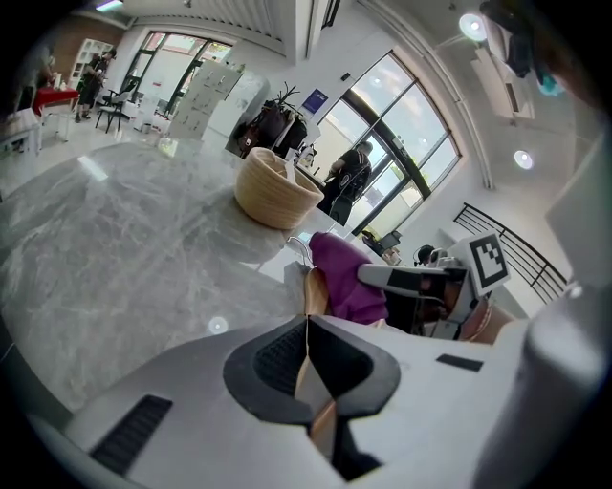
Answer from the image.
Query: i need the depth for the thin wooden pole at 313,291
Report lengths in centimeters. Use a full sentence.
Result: Relative to the camera, the thin wooden pole at 313,291 sits at a depth of 18.9 centimeters.
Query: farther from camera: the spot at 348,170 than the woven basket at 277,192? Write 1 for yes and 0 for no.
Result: 1
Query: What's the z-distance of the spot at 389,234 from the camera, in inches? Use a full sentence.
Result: The spot at 389,234 lies at roughly 132.0 inches from the camera.
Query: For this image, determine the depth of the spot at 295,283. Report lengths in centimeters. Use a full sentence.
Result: The camera sees the spot at 295,283 at a depth of 19.3 centimeters.
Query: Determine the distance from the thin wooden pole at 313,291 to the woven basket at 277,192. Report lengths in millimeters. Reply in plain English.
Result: Straight-line distance, the thin wooden pole at 313,291 to the woven basket at 277,192: 152 millimeters.
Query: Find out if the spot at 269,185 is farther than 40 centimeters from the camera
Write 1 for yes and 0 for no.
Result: 0
